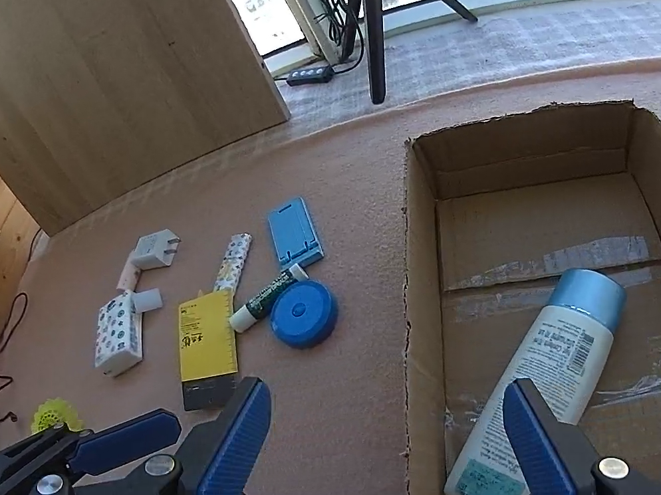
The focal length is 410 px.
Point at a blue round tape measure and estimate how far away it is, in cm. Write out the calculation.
Location: (307, 309)
Edges: (280, 339), (329, 291)
Apparent size = sqrt((329 - 280)^2 + (339 - 291)^2) = 69 px
Physical size: about 4.9 cm
Distance from the camera = focal length * physical size / apparent size = 410 * 4.9 / 69 = 29.1 cm
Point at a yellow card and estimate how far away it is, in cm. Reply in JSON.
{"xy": [207, 339], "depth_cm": 30.1}
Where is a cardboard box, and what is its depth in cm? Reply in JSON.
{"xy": [514, 201], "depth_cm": 27.9}
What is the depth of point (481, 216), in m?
0.282
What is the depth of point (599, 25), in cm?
37.4
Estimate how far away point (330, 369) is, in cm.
26.8
